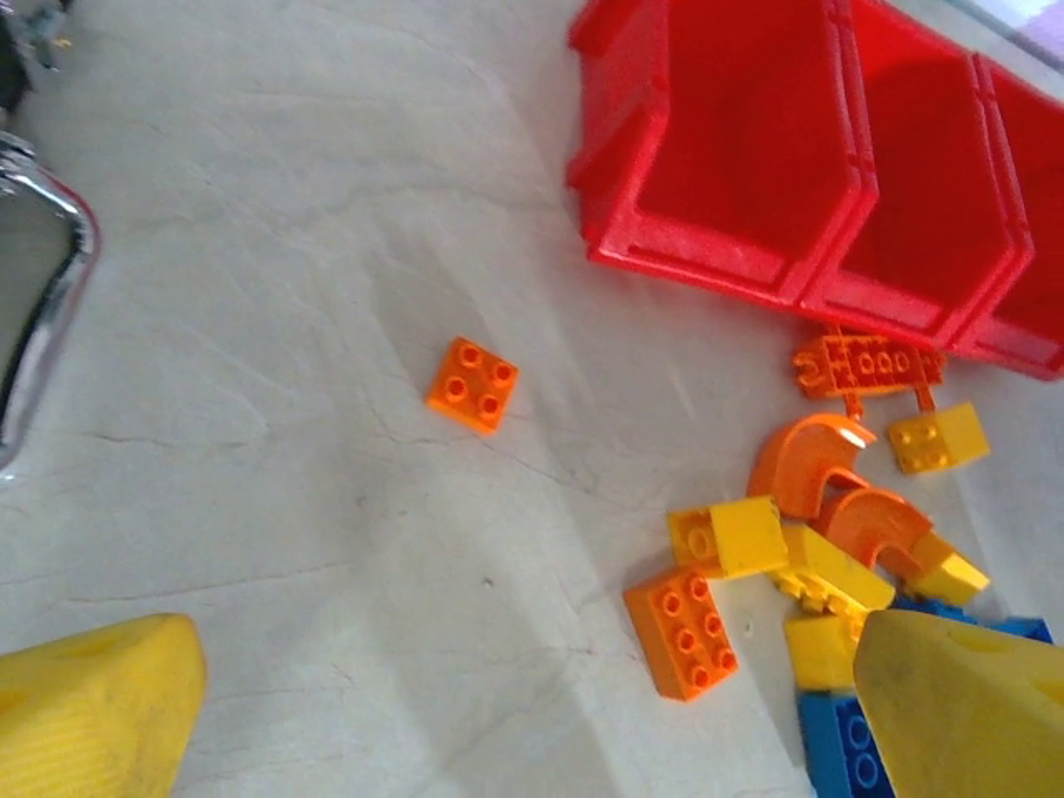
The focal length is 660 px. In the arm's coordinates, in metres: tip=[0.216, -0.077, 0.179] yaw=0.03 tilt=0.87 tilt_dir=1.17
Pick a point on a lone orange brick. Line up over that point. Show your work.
Lone orange brick: pixel (472, 384)
Going straight down, the gripper lands at: (323, 627)
Offset right in the image: about 0.051 m
Offset up in the image: about 0.095 m
Image right, in the arm's axes = (cos(yaw), sin(yaw)) = (cos(0.03), sin(0.03)) = (1.000, 0.030)
Image up, in the arm's axes = (-sin(yaw), cos(yaw)) = (-0.030, 1.000)
Move = offset right * image right + offset up * image up = 0.051 * (1.000, 0.030) + 0.095 * (-0.030, 1.000) = (0.048, 0.097) m
Goal = tip + move = (0.216, -0.077) + (0.048, 0.097) = (0.264, 0.020) m
Length of the move = sqrt(0.048^2 + 0.097^2) = 0.108 m
Lined up to begin with (within 0.02 m)? 0.108 >= 0.02, so no
